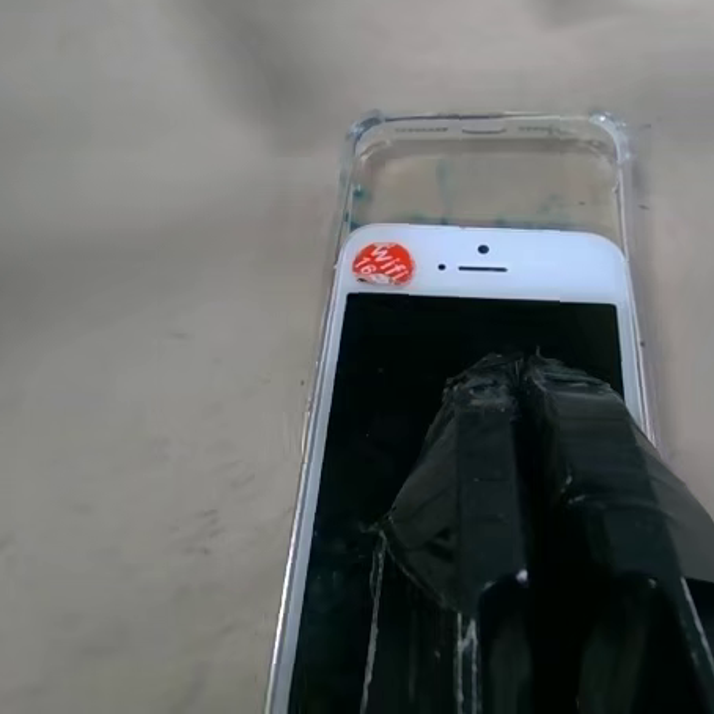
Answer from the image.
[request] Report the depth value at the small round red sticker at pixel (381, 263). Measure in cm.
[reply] Approximately 11.9 cm.
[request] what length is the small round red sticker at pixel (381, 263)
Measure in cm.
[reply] Approximately 1.2 cm.
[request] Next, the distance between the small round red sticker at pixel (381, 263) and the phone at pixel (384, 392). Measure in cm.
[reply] Approximately 2.6 cm.
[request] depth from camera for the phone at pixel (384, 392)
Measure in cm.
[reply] Approximately 10.9 cm.
